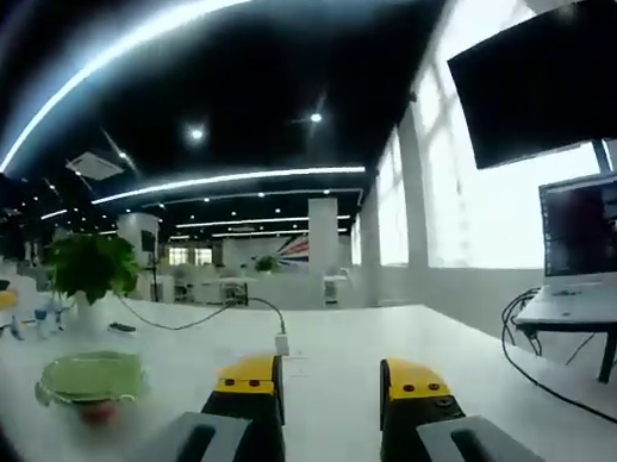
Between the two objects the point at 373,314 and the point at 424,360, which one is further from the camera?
the point at 373,314

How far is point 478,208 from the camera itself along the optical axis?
4.079 feet

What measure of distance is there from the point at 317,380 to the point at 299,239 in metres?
5.092

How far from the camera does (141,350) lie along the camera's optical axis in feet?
1.579

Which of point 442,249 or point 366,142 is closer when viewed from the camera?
point 442,249

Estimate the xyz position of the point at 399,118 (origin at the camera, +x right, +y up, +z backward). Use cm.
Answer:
(109.4, 142.4, -277.7)

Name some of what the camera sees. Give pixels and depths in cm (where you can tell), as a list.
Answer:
- table (328, 357): 50.9 cm
- laptop (608, 226)
- wall monitor (566, 77)

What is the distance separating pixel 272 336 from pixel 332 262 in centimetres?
467.1

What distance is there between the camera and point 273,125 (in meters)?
3.249

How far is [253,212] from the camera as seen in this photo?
554.9cm

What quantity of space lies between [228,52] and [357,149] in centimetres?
250.8

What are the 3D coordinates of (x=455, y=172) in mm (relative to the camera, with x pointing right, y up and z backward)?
(1022, 431, -1527)

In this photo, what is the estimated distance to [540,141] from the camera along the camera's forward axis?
0.342 meters

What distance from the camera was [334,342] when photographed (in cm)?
62.4

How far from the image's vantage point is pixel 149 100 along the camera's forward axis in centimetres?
242.4

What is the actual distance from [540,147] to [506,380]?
1.558ft

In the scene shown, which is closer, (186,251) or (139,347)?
(139,347)

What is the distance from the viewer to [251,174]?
4403mm
